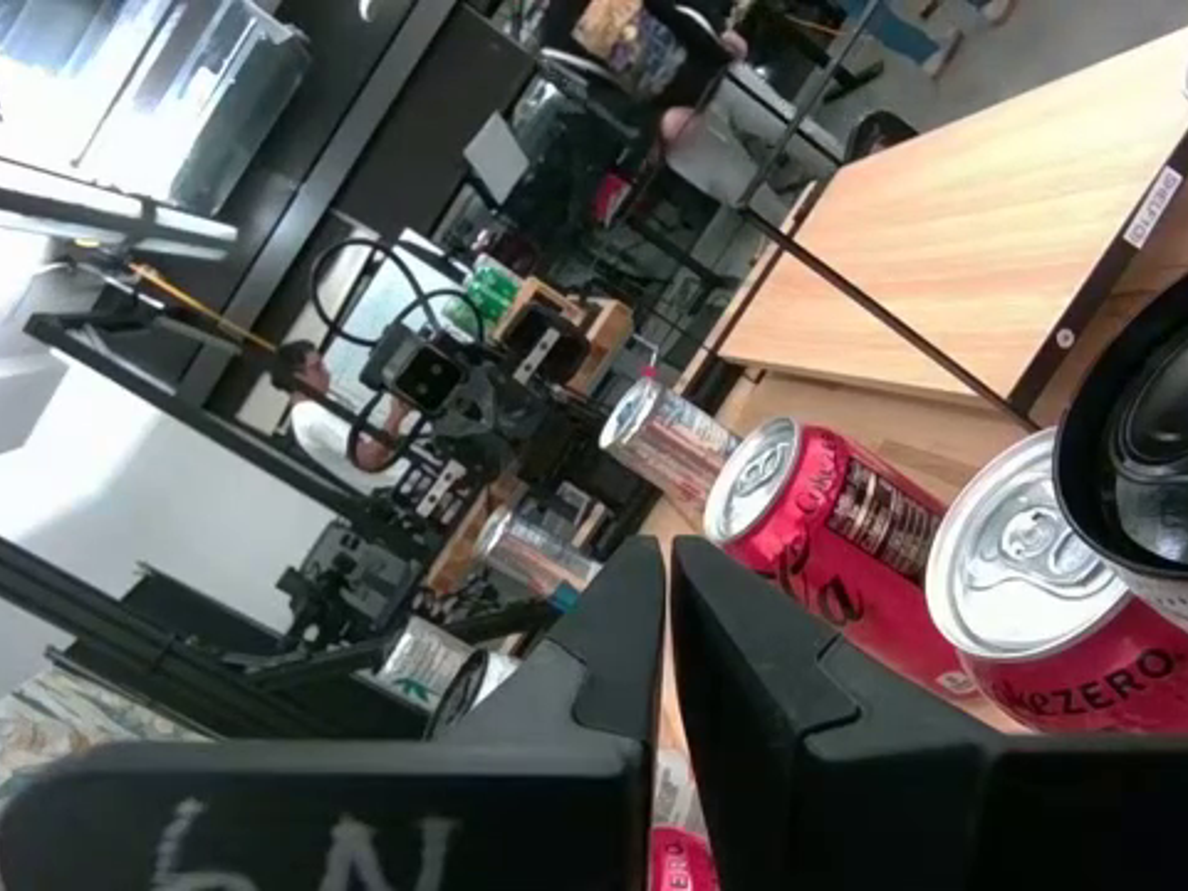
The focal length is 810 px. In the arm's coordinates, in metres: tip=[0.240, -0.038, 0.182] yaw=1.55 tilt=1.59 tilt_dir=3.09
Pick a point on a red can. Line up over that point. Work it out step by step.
Red can: pixel (1077, 657)
Where the gripper would land: right of the picture
Error right in the picture ≈ 0.016 m, ignoring height (the point only appears left of the landing spot because of the viewpoint)
Error up in the picture ≈ 0.034 m
Picture right, in the arm's axes = (cos(yaw), sin(yaw)) = (cos(1.55), sin(1.55)) = (0.021, 1.000)
Picture up, in the arm's axes = (-sin(yaw), cos(yaw)) = (-1.000, 0.021)
Move = error right × picture right + error up × picture up = 0.016 × (0.021, 1.000) + 0.034 × (-1.000, 0.021) = (-0.034, 0.017) m
New position = tip + move = (0.240, -0.038) + (-0.034, 0.017) = (0.206, -0.021) m
Length of the move = √((-0.034)² + 0.017²) = 0.038 m
Lined up before moving (within 0.02 m)? 0.038 ≥ 0.02, so no
